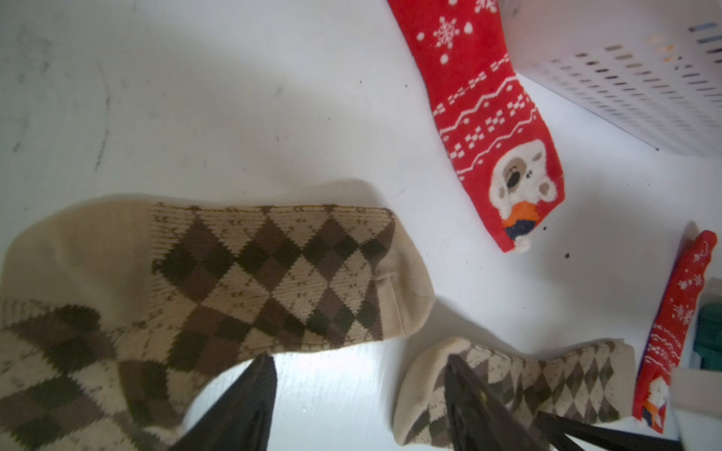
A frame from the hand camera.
### What is the depth value of the spot at column 289, row 429 in meters?
0.138

### The spot at column 335, row 169 — depth in meters?
0.135

### distance camera the spot at column 616, row 218
[meters]
0.251

### Please tell me the depth of the spot at column 155, row 156 as seen from the camera. [meters]
0.105

